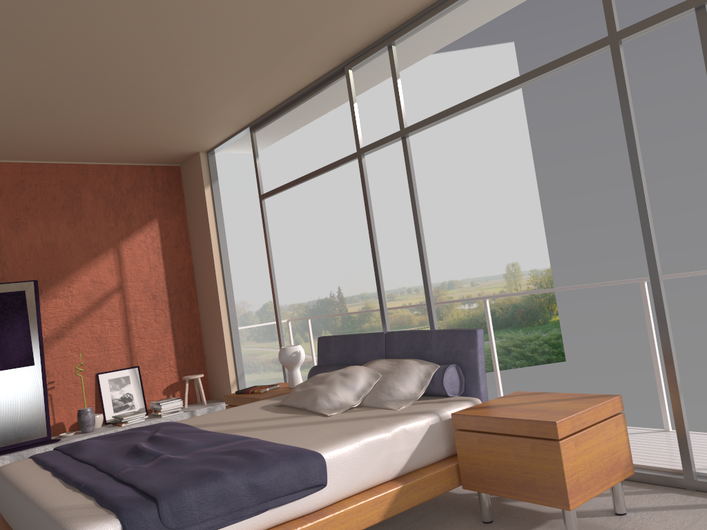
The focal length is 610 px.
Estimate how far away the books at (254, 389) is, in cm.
520.3
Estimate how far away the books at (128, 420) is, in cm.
644.2
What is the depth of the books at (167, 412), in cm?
664.5
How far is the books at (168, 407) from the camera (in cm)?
666.3
